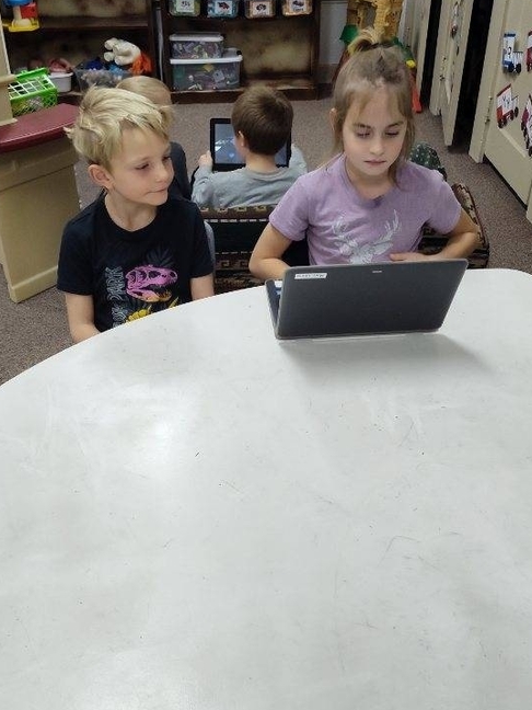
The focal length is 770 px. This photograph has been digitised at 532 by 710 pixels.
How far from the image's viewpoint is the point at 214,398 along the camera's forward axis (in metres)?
1.07

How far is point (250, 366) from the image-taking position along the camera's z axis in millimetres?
1138

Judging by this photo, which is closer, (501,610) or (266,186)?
(501,610)

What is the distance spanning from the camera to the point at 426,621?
0.78 m

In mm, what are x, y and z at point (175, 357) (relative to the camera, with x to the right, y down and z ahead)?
(-135, 4, 1154)

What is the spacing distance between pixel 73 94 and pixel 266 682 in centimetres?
421

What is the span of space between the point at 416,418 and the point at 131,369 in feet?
1.35

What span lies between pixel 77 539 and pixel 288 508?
25 centimetres

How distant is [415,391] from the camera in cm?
111

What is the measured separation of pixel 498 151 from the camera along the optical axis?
3.58 metres

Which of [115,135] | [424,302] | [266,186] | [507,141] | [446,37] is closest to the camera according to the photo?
[424,302]

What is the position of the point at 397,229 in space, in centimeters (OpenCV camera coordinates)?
(27, -26, 162)

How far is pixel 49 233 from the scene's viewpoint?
2.73 meters

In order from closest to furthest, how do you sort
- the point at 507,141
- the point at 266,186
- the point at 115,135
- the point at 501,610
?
1. the point at 501,610
2. the point at 115,135
3. the point at 266,186
4. the point at 507,141

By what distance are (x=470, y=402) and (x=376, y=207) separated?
2.05 ft

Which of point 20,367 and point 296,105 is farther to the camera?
point 296,105

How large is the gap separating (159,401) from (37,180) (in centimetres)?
180

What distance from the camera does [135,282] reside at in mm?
1610

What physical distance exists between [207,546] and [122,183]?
84 centimetres

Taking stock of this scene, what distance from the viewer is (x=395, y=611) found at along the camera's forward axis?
2.60ft

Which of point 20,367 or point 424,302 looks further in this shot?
point 20,367

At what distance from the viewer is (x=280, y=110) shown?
2.12 metres

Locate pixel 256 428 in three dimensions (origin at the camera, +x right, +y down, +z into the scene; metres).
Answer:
(-0.01, 0.10, 1.02)
